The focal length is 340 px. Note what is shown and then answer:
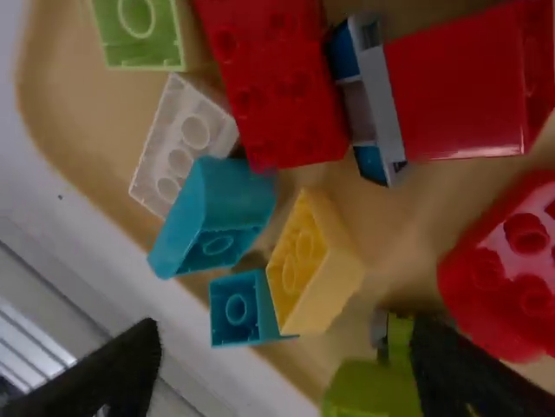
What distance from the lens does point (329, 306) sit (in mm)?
137

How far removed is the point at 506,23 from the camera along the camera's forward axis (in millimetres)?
69

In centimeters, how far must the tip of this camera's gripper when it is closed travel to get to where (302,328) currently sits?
4.6

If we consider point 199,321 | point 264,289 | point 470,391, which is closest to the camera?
point 470,391

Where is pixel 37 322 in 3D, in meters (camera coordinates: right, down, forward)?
(-0.162, 0.073, 0.220)

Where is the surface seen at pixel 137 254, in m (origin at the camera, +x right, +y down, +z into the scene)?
(-0.089, 0.026, 0.204)

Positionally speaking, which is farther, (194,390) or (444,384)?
(194,390)

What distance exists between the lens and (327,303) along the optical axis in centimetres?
13.5

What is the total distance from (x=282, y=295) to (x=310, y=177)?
49 mm

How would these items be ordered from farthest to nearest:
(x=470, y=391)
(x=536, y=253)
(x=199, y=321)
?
(x=199, y=321)
(x=536, y=253)
(x=470, y=391)

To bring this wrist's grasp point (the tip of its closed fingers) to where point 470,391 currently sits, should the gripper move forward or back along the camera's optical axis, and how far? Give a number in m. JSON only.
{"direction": "back", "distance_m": 0.028}

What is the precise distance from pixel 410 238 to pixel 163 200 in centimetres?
11.0

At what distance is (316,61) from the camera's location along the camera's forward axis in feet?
0.322

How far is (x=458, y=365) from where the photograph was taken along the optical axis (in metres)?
0.070

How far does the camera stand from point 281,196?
147 mm

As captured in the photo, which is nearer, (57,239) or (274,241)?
(274,241)

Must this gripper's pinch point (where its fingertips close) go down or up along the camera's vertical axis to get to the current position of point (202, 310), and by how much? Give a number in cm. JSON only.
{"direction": "down", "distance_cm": 2.7}

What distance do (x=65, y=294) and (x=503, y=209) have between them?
262mm

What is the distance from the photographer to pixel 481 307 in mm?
115

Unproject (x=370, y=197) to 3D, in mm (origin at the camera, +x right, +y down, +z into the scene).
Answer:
(34, -6, 133)

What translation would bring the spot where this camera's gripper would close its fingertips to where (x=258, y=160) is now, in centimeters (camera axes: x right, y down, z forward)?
(-0.9, -5.2, 2.1)

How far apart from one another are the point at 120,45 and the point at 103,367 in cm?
10.2

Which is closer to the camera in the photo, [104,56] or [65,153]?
[104,56]

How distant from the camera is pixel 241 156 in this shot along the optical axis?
133mm

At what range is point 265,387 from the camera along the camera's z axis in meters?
0.227

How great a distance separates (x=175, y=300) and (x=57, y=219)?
0.304 ft
